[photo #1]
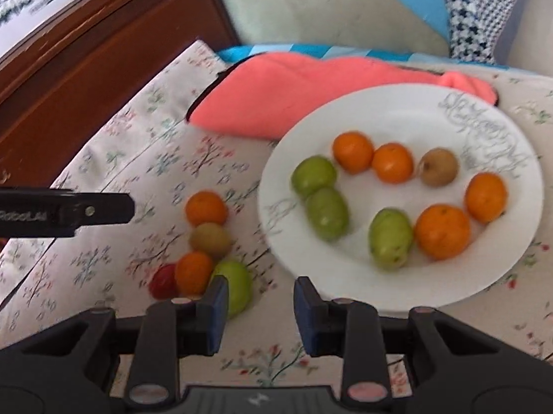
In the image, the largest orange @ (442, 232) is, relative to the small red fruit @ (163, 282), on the right.
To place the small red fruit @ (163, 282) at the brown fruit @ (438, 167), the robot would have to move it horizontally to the right in the image.
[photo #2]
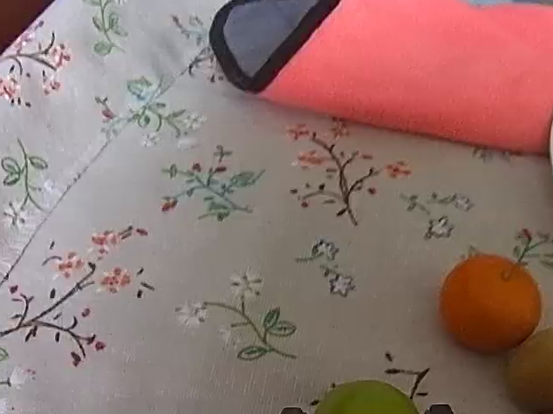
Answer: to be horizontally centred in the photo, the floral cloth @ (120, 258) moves right.
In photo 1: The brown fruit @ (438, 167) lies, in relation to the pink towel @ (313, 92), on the right side of it in the image.
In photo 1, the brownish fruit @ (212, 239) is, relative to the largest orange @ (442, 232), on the left.
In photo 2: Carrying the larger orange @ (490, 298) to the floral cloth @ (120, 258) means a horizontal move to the left in the frame.
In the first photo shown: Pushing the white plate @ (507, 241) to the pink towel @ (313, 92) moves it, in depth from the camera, farther
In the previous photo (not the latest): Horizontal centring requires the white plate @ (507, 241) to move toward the left.
